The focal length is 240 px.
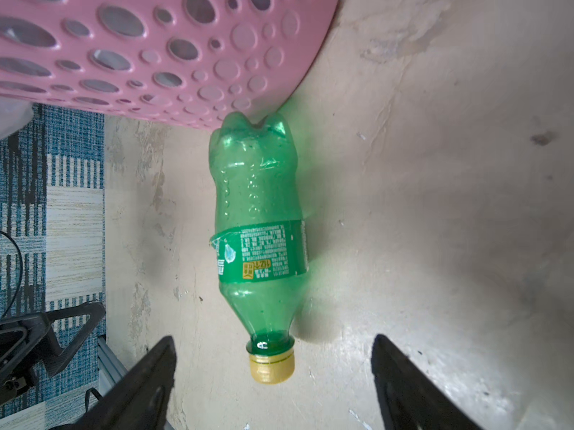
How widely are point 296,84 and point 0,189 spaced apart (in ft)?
2.23

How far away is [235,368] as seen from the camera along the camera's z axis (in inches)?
9.46

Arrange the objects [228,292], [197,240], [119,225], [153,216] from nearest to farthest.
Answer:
[228,292], [197,240], [153,216], [119,225]

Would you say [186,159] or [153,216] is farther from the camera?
[153,216]

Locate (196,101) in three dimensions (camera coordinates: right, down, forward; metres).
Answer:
(-0.058, -0.068, 0.150)

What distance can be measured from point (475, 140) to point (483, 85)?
0.02m

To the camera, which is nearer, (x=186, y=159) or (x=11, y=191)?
(x=186, y=159)

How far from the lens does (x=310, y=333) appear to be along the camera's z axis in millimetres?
182

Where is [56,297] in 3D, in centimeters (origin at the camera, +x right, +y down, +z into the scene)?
(-54.5, 18.3, 53.9)

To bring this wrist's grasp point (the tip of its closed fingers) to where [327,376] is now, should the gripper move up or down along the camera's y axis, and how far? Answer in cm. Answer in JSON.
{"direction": "down", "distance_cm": 5.7}

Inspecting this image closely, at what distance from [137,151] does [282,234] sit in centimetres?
39.1

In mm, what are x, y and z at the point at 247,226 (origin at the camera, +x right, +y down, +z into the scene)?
(-24, 6, 141)

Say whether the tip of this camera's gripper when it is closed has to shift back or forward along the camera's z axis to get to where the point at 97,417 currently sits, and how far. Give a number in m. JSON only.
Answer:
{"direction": "back", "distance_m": 0.038}

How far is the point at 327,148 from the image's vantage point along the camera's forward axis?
172 mm

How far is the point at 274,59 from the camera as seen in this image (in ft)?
0.49

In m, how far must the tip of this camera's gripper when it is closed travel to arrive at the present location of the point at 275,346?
0.07

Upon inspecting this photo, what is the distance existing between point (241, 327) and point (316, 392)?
8.8cm

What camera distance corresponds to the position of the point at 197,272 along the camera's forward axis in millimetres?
285

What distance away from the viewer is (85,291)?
1.903 feet

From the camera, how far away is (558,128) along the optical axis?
0.10 metres

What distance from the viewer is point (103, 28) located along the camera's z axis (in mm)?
92

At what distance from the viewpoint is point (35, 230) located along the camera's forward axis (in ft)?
1.68

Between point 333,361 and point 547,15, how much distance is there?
19.8 cm

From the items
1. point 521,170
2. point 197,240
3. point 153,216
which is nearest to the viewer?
point 521,170

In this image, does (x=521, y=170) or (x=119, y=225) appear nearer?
(x=521, y=170)

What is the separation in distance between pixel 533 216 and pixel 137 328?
1.687 feet

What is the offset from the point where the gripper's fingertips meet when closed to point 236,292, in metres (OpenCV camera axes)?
(-0.024, -0.006, 0.050)
